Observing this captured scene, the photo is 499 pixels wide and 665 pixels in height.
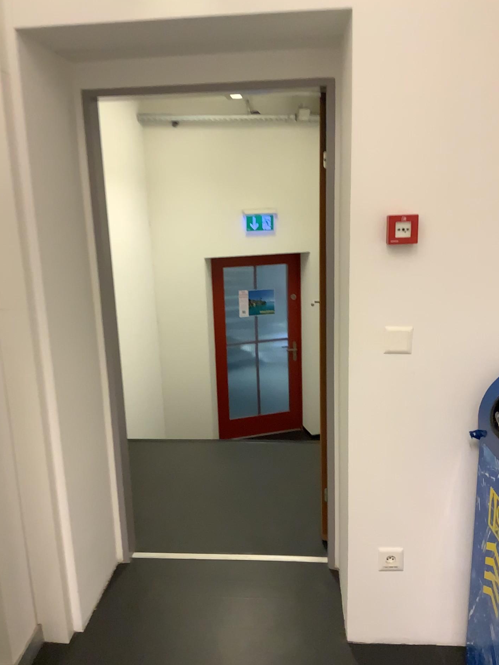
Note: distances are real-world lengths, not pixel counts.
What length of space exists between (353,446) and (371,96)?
1.13 meters

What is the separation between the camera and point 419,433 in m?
1.86

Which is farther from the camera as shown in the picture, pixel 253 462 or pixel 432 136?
pixel 253 462

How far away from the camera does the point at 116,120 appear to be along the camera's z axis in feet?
16.3

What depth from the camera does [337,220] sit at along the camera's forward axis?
211 cm

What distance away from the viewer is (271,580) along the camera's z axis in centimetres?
239

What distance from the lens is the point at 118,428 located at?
2462 millimetres

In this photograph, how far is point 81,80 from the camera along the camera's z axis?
2.07 m

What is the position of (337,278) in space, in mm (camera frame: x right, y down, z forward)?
(342, -211, 2176)

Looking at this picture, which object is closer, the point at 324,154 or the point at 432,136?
the point at 432,136

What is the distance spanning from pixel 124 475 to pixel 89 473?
1.18 ft

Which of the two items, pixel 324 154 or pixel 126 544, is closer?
pixel 324 154

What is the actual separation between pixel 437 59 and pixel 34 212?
4.28ft

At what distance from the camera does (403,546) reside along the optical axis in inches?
77.0

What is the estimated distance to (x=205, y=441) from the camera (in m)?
4.11

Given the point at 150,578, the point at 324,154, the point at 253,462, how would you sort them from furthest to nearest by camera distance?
the point at 253,462 > the point at 150,578 > the point at 324,154

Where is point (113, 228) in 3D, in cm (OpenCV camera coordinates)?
(-118, -91, 487)

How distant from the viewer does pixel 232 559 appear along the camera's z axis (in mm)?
2537

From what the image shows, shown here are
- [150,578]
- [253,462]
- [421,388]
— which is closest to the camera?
[421,388]

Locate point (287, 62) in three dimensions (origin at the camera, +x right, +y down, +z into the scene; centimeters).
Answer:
(14, -97, 201)

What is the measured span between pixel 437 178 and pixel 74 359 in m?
1.41

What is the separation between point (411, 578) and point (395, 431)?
56cm

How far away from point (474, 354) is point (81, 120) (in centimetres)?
164
